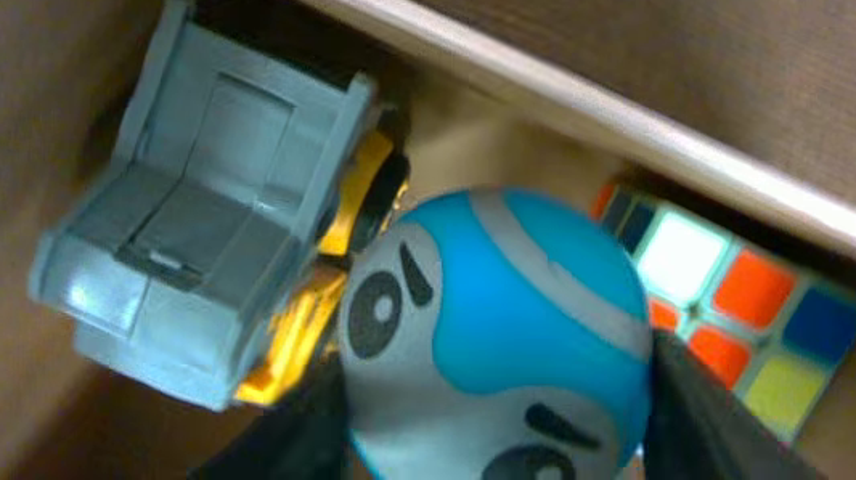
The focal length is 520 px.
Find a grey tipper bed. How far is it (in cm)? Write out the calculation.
Position in the image: (214, 272)
Edges: (115, 370), (275, 60)
Span in the image = sqrt((275 - 115)^2 + (370 - 60)^2) = 349 px
Real span: about 7.6 cm
Distance = focal length * real span / span in the image = 520 * 7.6 / 349 = 11.3 cm
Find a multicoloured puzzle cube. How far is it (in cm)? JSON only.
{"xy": [742, 305], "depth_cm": 12.0}
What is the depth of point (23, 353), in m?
0.129
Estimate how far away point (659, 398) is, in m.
0.080
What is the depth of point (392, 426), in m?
0.080
